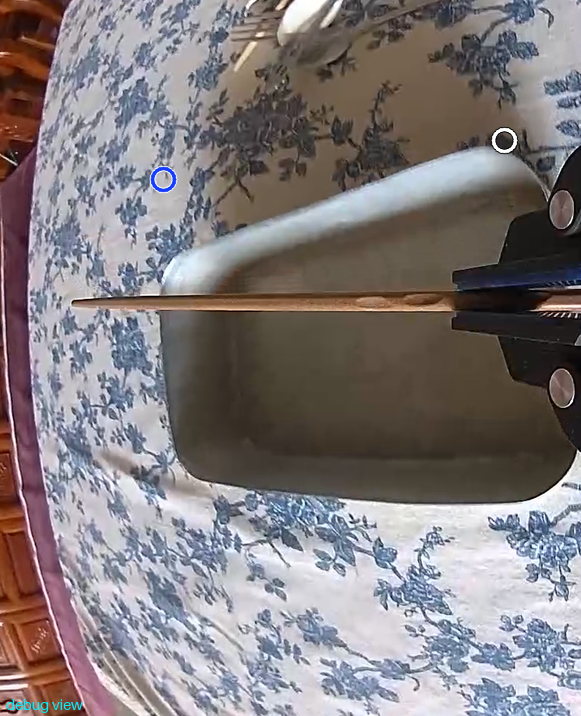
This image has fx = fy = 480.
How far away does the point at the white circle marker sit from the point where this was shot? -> 18.4 cm.
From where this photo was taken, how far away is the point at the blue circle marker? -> 35.6 cm.
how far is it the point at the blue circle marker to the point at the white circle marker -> 26.6 cm.
